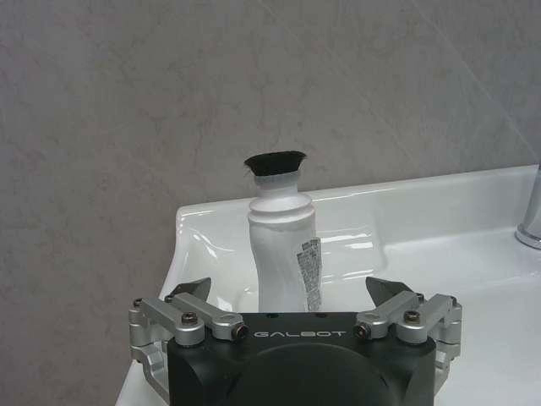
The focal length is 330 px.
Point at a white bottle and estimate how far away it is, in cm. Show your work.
Position in the image: (286, 247)
Opposite edges: (250, 237), (314, 229)
Span in the image = √((314 - 250)² + (237 - 229)²) = 64 px
Actual span ≈ 3.5 cm
Distance = focal length × actual span / span in the image = 330 × 3.5 / 64 = 18.0 cm
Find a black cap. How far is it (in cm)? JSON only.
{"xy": [269, 164], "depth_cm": 17.5}
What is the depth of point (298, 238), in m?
0.176
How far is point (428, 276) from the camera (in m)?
0.318
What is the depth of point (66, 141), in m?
0.333
